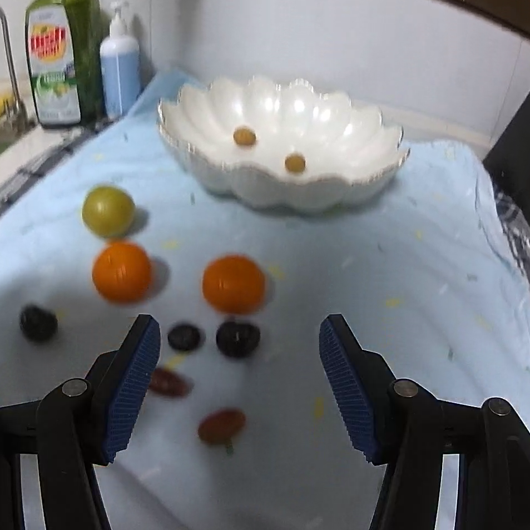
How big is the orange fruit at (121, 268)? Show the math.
Actual size ~ 4.3 cm
Edge pixels: (121, 241), (121, 302)
Size in pixels = 302 - 241 = 61 px
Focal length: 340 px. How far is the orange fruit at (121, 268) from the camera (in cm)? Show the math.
Distance from the camera = focal length * actual size / size in pixels = 340 * 4.3 / 61 = 24.0 cm
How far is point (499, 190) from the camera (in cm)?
39.8
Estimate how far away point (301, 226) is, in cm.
32.0
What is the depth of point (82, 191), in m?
0.34
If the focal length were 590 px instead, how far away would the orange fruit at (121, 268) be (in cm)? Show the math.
Distance from the camera = focal length * actual size / size in pixels = 590 * 4.3 / 61 = 41.6 cm
